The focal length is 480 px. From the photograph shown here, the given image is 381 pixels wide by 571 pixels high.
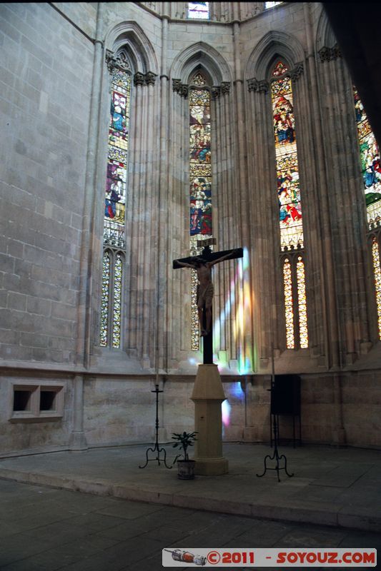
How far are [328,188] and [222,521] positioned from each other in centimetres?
1071

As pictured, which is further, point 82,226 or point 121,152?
point 121,152

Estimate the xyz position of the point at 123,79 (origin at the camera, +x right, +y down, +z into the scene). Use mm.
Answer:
(-2218, -6806, 15836)

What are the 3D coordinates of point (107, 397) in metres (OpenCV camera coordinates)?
(-2.21, 3.00, 12.80)

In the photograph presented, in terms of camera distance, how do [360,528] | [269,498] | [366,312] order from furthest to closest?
[366,312], [269,498], [360,528]

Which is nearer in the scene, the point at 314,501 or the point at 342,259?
the point at 314,501

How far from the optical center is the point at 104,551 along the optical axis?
167 inches

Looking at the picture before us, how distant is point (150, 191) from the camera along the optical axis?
1505 cm

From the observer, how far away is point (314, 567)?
390 cm

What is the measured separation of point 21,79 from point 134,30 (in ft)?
18.1

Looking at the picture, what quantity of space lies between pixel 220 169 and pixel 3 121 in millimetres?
7194

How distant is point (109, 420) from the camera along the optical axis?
12.7 metres

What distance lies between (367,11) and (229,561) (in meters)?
4.16

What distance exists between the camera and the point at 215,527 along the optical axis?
497cm

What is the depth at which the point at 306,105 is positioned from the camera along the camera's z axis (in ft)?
49.1

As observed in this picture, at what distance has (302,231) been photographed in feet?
48.4

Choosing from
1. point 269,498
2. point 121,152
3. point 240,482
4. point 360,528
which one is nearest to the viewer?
point 360,528

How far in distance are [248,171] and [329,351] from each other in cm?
627

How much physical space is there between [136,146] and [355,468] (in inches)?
450

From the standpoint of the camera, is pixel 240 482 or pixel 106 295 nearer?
pixel 240 482

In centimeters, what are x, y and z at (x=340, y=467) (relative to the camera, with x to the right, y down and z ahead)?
(273, 330, 871)

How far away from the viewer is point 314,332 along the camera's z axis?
13680 mm

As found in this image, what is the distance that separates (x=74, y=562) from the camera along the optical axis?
13.1 feet
